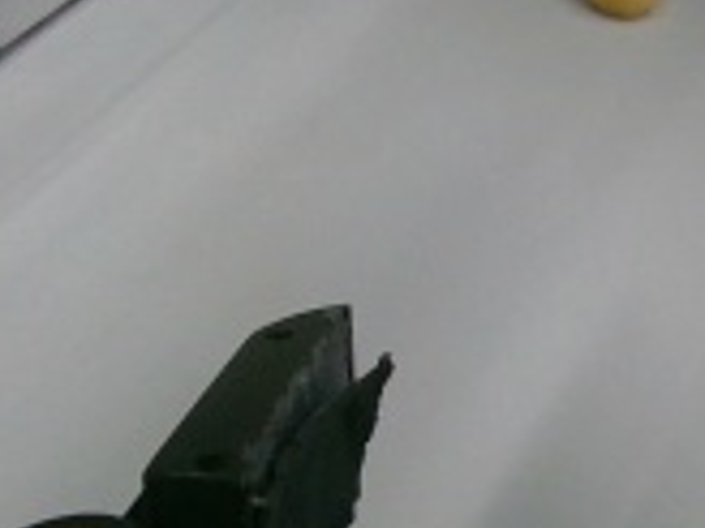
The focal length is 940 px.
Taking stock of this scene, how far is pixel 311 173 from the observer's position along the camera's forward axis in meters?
0.23

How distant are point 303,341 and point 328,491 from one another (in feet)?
0.05

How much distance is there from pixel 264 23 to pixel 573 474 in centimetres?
14.6

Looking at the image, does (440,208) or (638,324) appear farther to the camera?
(440,208)

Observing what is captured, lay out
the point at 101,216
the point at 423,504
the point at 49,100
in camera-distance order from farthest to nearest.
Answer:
the point at 49,100 → the point at 101,216 → the point at 423,504

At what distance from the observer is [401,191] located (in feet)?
0.74

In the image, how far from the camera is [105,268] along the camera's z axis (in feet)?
0.72

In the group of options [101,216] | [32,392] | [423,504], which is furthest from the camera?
[101,216]

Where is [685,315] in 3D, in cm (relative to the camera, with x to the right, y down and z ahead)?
(7.5, 1.1, 20.1)

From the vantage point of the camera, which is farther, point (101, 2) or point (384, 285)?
point (101, 2)

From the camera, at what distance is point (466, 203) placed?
222mm

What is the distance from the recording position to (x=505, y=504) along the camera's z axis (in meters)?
0.18

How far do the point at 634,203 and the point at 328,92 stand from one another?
3.23 inches

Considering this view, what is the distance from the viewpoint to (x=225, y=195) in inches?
8.95

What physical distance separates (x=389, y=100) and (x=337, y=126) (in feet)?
0.05

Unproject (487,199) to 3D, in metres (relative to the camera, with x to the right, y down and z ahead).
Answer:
(0.033, -0.015, 0.223)

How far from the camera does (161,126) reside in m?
0.24

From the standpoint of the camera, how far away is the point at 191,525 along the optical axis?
69 mm

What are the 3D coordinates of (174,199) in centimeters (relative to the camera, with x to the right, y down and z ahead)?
(-4.0, -1.4, 22.8)

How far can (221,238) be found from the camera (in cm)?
22.1

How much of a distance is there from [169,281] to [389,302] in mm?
48

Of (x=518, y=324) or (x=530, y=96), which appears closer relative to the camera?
(x=518, y=324)

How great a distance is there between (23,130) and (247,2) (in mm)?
67
